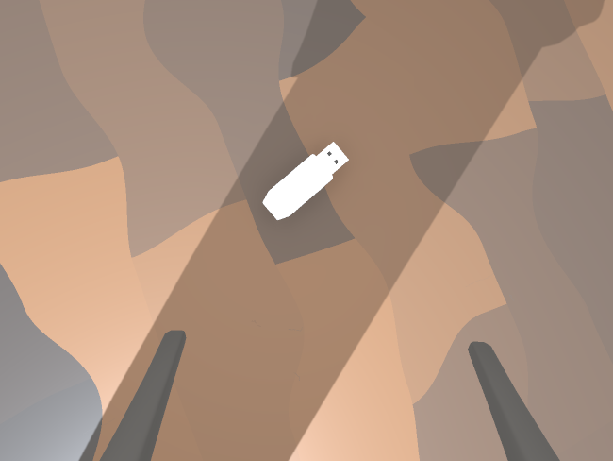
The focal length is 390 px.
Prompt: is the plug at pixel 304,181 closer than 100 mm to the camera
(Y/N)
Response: N

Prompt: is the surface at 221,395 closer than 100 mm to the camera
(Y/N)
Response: N

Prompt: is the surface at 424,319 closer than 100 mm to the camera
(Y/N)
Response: N

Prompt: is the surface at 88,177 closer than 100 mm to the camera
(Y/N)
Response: N

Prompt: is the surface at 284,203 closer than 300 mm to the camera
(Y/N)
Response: Y

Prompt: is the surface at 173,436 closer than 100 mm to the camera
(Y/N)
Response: N

